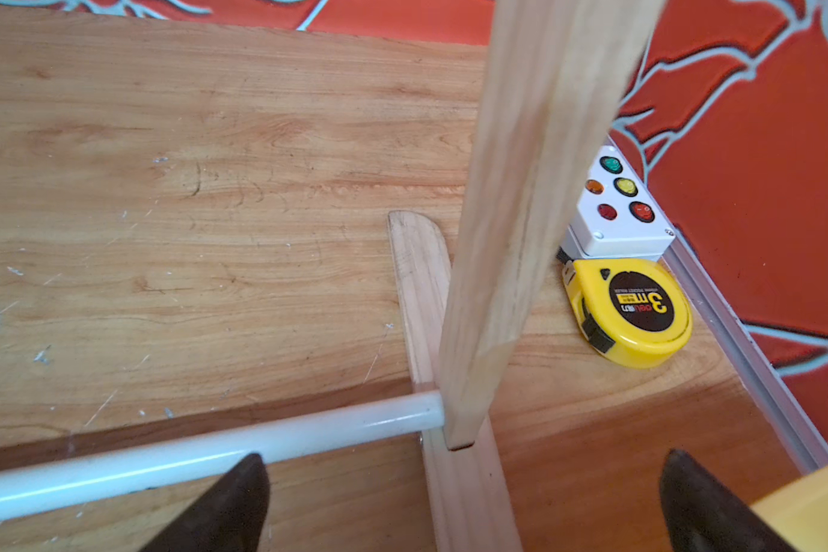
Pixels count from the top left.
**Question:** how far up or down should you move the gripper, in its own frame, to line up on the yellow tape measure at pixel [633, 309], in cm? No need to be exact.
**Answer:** 3 cm down

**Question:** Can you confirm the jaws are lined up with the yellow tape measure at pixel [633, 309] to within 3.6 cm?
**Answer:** no

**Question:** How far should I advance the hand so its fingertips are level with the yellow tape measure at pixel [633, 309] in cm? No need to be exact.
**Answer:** 11 cm

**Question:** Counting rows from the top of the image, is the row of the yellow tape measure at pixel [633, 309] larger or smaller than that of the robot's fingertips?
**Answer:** smaller

